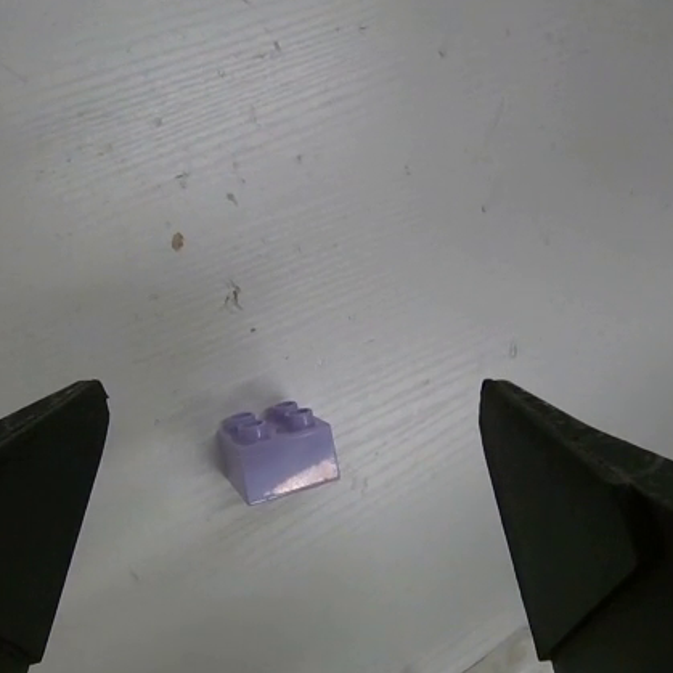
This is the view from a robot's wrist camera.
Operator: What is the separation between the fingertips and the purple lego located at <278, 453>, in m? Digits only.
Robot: 0.054
